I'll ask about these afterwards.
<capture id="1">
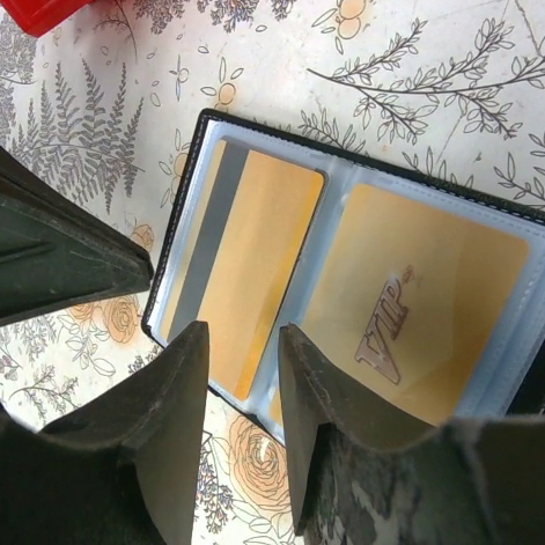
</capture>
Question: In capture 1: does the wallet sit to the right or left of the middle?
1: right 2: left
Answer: 1

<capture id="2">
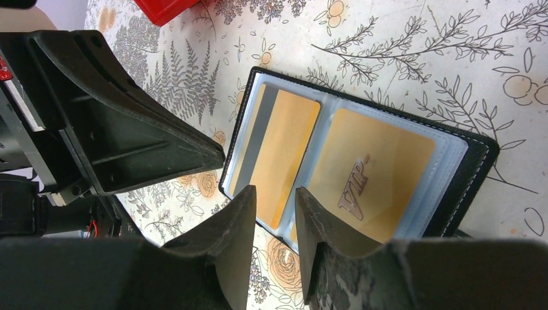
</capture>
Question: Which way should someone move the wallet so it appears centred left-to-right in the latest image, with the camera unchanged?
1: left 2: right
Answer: 1

